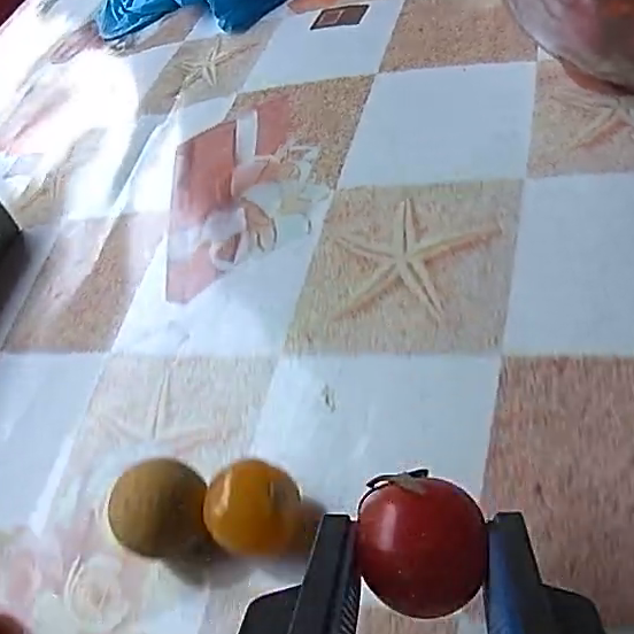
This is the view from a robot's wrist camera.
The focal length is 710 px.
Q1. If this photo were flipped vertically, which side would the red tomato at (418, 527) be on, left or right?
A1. right

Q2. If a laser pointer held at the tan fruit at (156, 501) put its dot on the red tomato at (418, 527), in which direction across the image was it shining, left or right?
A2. right

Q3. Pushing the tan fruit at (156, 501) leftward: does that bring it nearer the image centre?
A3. no

